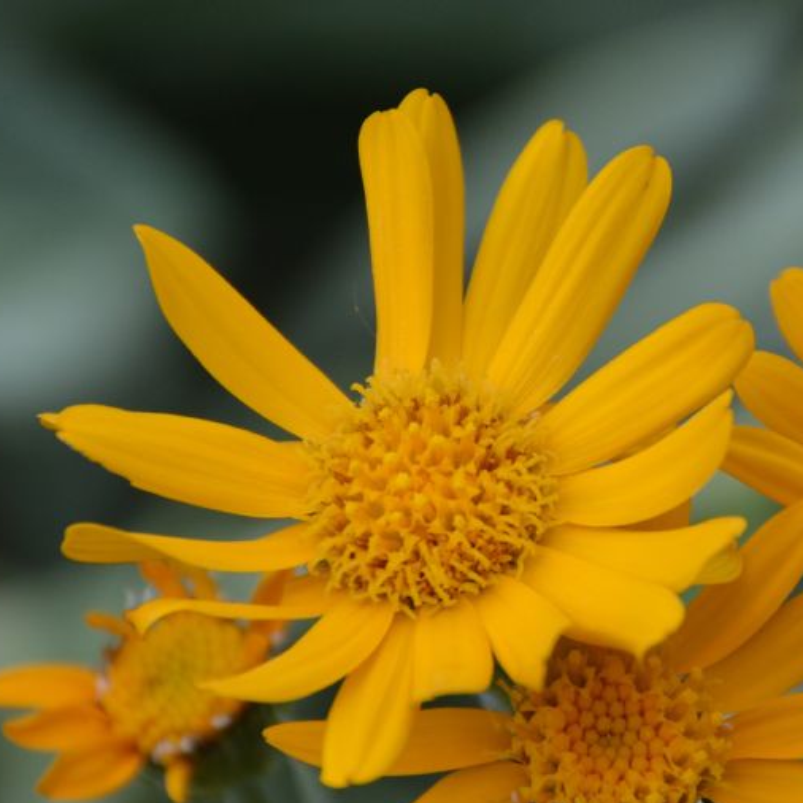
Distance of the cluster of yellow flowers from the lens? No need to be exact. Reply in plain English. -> Depth: 0.12 m.
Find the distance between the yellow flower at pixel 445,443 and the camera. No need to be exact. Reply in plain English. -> 0.13 m or so.
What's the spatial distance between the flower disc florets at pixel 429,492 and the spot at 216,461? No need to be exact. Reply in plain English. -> Just about 0.01 m.
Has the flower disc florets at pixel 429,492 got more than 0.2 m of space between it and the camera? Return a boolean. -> False
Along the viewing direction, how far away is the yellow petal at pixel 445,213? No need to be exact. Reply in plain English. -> 0.13 m or so.
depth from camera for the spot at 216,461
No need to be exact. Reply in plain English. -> Roughly 0.13 m from the viewpoint.
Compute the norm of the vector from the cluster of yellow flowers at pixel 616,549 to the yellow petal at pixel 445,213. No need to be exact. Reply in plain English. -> It's about 0.02 m.
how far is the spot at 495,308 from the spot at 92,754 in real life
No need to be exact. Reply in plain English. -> 0.03 m
